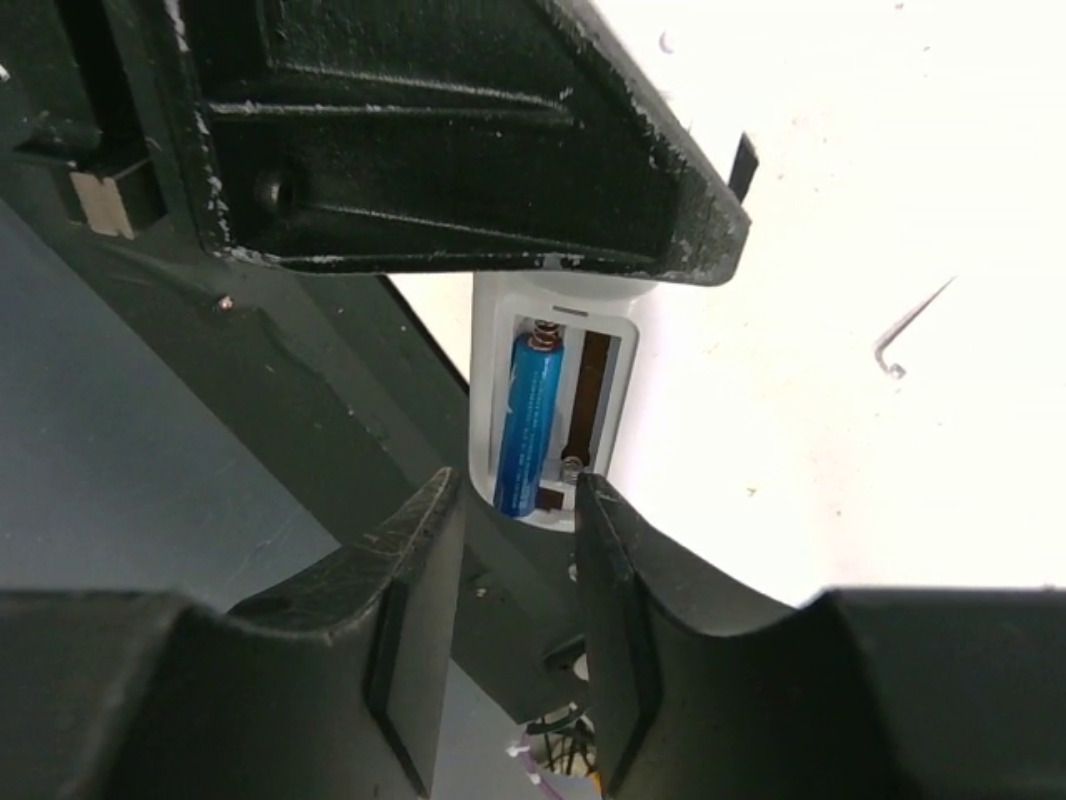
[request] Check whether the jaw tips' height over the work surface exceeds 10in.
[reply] No
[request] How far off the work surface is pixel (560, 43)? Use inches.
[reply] 9.3
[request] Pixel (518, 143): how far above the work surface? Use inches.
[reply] 9.2
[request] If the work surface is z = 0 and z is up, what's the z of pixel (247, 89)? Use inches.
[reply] 9.3
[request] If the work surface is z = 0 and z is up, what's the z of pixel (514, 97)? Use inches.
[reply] 9.2
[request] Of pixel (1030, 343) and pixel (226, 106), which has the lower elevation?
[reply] pixel (1030, 343)
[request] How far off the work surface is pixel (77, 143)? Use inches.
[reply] 9.4
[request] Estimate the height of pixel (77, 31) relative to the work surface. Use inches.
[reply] 9.5
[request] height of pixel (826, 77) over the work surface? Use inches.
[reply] 0.0
